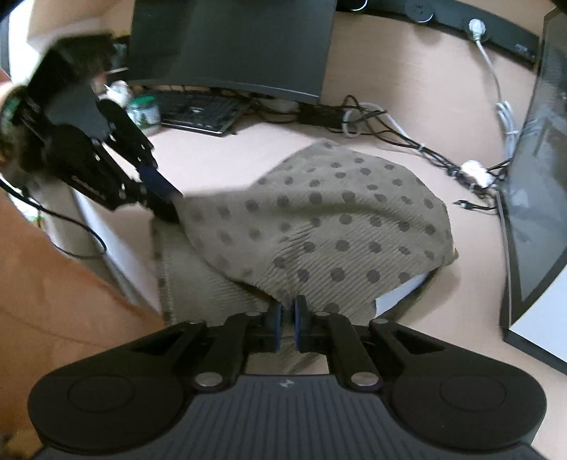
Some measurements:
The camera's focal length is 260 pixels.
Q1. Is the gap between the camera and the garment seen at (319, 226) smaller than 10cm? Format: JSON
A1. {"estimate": false}

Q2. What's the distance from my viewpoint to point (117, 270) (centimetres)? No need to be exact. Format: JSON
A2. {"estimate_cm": 23}

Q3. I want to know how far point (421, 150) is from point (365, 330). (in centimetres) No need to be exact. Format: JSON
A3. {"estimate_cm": 50}

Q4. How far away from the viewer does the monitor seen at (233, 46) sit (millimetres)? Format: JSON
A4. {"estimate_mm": 407}

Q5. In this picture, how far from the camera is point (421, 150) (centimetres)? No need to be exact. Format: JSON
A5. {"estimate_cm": 47}

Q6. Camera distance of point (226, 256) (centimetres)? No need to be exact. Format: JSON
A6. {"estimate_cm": 17}

